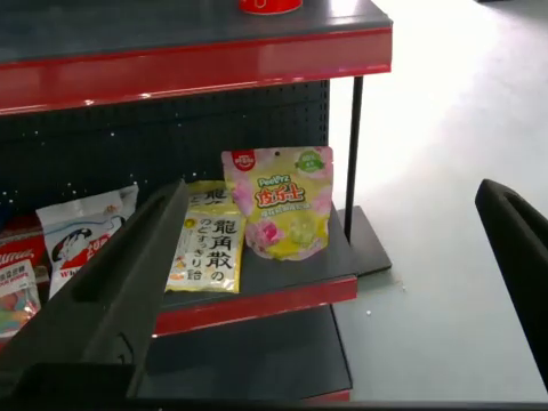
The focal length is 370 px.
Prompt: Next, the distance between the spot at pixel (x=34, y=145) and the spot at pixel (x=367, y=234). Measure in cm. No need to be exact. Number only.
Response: 97

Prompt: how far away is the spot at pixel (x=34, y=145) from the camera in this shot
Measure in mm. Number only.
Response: 725

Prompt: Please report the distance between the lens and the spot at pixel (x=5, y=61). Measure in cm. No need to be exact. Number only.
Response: 32

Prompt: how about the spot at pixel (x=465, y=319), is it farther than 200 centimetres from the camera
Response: no

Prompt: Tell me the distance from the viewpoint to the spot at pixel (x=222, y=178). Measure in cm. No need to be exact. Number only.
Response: 84

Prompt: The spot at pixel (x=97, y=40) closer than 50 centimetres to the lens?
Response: yes

